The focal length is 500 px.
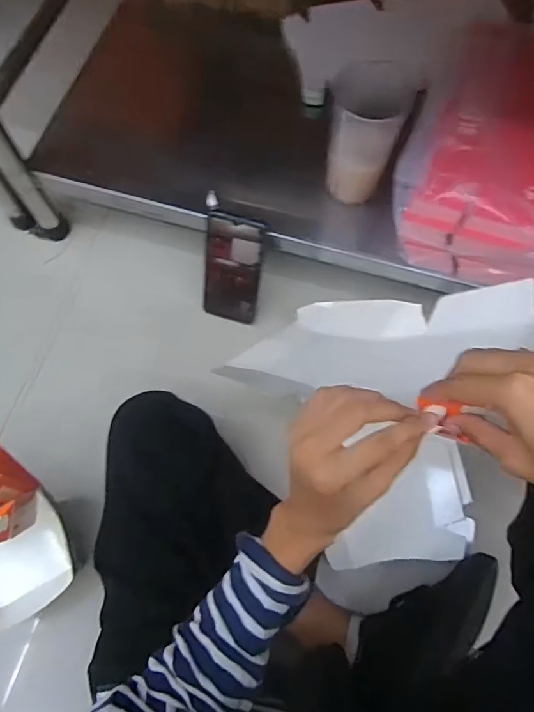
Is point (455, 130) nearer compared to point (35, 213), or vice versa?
point (455, 130)

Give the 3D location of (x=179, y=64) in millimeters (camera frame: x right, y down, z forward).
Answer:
(-127, -422, 720)

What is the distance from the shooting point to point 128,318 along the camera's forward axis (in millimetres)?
798

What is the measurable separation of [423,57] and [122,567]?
2.302 ft

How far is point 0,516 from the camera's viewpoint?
44.0 centimetres

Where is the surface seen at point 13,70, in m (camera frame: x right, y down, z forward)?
(-0.337, -0.379, 0.659)

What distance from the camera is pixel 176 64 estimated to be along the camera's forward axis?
0.718m

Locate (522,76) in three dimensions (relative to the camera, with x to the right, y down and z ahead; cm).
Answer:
(31.2, -34.2, 60.7)

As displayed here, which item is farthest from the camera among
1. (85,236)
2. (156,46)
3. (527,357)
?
(85,236)

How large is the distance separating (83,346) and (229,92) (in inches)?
17.41

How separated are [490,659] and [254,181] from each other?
0.664 m

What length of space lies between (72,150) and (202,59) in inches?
9.57

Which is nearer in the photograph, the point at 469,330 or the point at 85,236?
the point at 469,330

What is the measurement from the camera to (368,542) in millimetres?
582

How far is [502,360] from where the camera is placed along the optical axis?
10.70 inches

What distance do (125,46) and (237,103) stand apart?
0.171m

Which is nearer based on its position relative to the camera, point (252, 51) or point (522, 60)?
point (522, 60)

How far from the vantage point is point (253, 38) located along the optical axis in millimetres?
738

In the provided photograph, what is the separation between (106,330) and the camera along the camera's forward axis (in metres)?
0.789

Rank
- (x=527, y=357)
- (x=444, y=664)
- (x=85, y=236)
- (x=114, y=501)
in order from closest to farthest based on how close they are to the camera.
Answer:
(x=527, y=357) < (x=444, y=664) < (x=114, y=501) < (x=85, y=236)

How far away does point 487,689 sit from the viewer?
0.417 metres

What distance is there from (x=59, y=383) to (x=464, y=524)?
1.920 ft

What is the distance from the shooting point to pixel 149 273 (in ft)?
2.622
